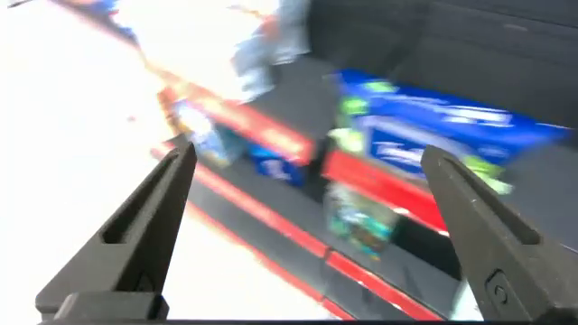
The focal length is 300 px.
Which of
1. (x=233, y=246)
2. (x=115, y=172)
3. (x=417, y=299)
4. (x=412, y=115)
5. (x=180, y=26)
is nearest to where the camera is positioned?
(x=412, y=115)

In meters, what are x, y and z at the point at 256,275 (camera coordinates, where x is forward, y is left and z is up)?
(1.227, 0.133, -0.453)

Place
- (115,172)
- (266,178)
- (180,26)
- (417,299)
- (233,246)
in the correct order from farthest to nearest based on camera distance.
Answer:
(115,172), (233,246), (266,178), (417,299), (180,26)

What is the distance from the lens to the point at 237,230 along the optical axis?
4.165ft

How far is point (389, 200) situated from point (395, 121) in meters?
0.12

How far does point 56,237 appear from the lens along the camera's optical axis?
1412 millimetres

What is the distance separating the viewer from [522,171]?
1.145 ft

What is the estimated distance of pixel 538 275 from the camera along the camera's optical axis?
0.223ft

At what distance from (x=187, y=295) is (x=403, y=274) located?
868 millimetres

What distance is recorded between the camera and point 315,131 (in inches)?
16.56

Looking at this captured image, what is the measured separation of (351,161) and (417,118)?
11.8cm

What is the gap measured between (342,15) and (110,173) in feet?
5.32

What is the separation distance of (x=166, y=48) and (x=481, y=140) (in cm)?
51.3

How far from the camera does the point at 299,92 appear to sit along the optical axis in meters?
0.47

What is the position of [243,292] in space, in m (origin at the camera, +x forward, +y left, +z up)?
(1.196, 0.181, -0.511)

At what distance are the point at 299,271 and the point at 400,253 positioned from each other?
50.1cm

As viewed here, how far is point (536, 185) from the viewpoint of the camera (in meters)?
0.34

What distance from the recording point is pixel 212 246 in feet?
4.26

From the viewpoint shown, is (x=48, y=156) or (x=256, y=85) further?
(x=48, y=156)

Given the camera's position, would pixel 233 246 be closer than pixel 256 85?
No

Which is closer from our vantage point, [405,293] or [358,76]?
[358,76]

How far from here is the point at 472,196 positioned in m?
0.10

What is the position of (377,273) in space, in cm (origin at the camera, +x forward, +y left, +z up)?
(69.3, -20.6, -25.2)
